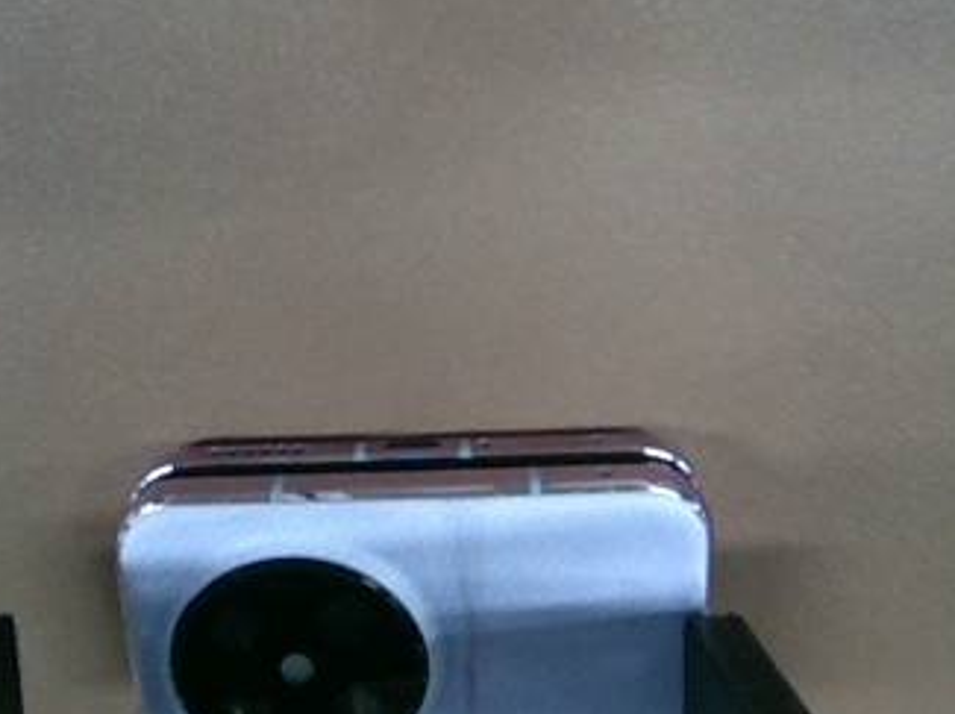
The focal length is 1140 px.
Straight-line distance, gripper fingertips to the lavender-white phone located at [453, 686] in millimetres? Around 27 mm.
